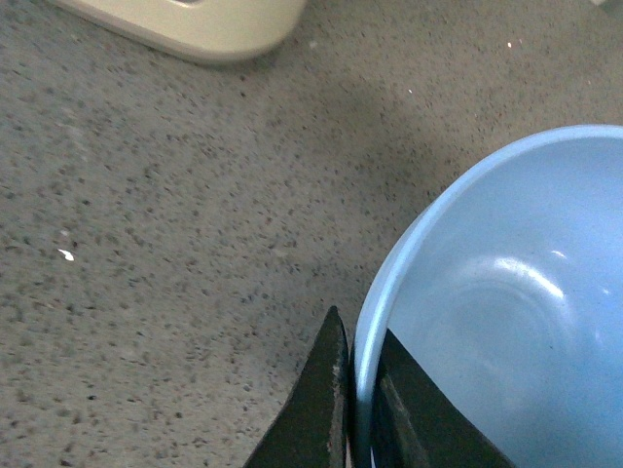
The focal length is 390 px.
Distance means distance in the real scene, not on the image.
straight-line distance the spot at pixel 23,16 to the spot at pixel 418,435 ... 19.2 cm
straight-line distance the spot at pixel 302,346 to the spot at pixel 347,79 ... 13.8 cm
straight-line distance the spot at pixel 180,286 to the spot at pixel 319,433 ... 9.9 cm
